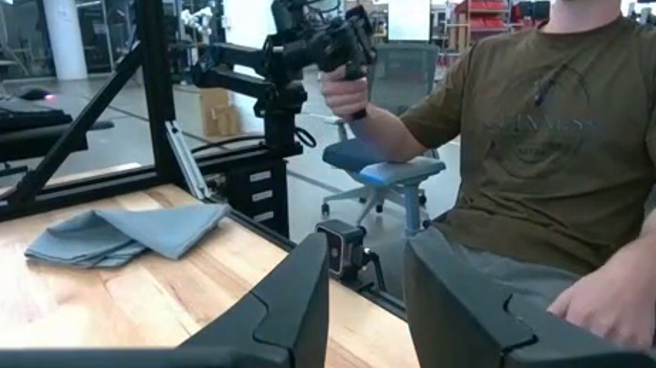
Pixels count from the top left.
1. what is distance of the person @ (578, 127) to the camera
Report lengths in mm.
680 millimeters from the camera.
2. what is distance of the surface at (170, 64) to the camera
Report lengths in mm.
755 millimeters from the camera.
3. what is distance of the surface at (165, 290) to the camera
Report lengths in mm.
474 millimeters from the camera.
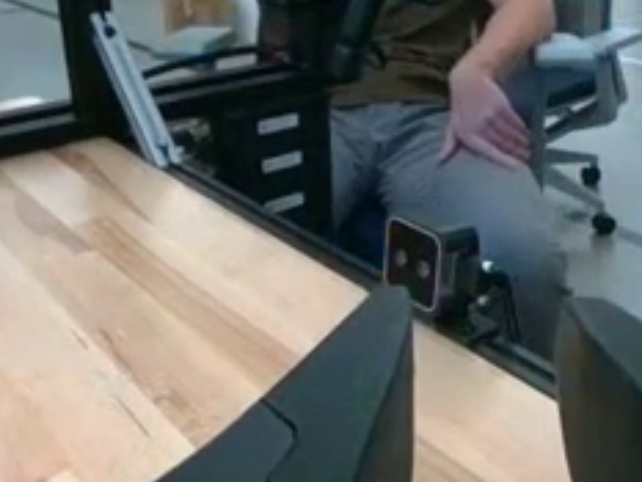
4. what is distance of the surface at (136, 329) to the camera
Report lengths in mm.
501 millimeters from the camera.
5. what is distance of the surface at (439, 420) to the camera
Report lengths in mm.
415 millimeters from the camera.
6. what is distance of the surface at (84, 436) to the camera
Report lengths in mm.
414 millimeters from the camera.
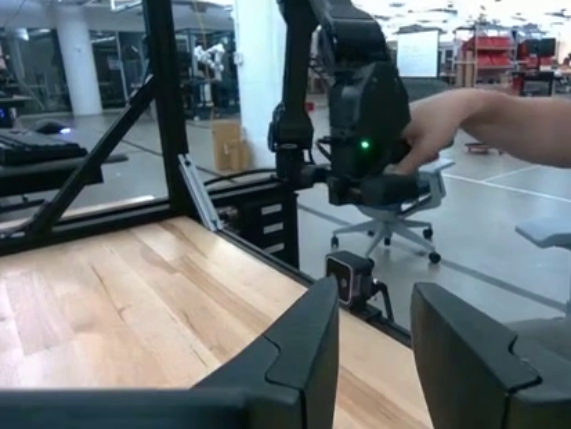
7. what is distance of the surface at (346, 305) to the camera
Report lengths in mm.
470 millimeters from the camera.
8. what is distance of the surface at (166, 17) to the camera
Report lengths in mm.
736 millimeters from the camera.
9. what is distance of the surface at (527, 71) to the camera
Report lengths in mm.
3985 millimeters from the camera.
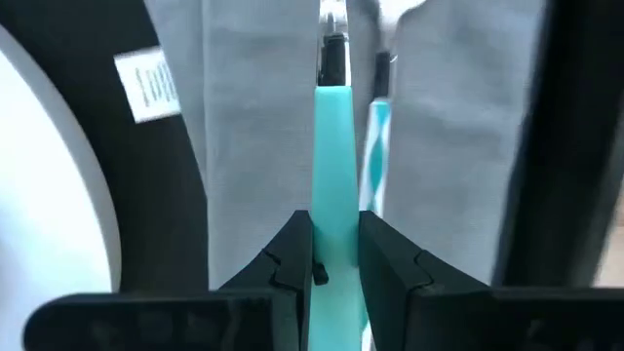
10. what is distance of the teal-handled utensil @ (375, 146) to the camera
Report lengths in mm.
125 millimeters from the camera.
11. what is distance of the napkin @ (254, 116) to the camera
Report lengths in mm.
133 millimeters from the camera.
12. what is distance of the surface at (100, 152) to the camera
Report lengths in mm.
143 millimeters from the camera.
